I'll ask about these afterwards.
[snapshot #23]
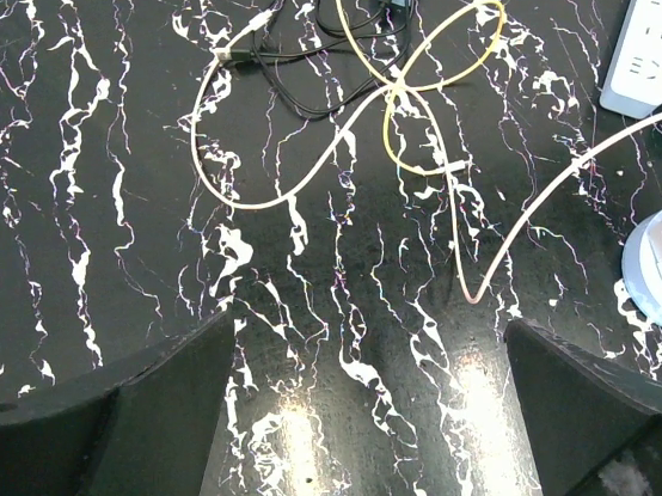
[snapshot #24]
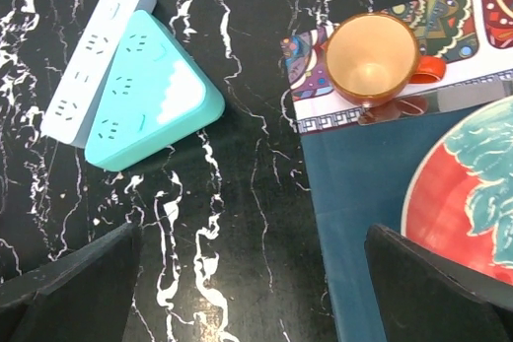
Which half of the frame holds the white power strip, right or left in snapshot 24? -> Left.
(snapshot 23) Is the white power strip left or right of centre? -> Right.
